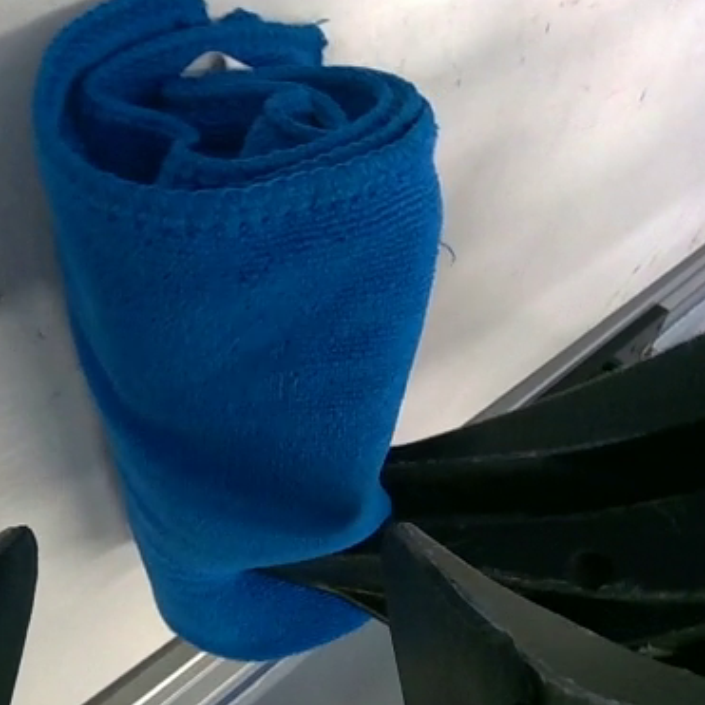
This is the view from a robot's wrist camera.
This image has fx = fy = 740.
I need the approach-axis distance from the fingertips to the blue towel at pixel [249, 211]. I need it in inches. ~0.4 inches
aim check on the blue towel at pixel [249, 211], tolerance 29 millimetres No
